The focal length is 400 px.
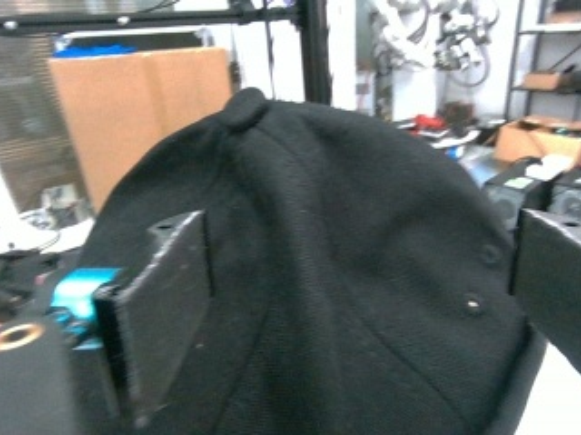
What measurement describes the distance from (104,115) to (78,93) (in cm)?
11.9

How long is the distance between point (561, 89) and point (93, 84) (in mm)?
2743

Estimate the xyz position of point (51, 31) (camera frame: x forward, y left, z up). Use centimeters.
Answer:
(106.4, 61.6, 48.3)

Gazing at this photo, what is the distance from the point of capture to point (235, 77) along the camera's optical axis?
189.0cm

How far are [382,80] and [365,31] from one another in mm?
381

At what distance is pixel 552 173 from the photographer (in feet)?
4.767

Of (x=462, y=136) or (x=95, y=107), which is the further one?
(x=462, y=136)

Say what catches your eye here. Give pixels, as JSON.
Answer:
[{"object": "cap", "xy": [344, 254]}]

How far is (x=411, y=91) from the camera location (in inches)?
111.66

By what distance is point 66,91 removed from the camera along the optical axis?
5.385 ft

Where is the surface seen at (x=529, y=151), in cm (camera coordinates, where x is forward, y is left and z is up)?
(227.5, -144.4, 40.1)

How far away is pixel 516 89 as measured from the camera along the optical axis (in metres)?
2.722

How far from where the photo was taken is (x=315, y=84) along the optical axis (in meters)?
1.370

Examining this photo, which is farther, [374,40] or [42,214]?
[374,40]

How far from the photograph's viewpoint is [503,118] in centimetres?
293.8

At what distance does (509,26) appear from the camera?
2741 mm

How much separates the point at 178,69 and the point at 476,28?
88.74 inches
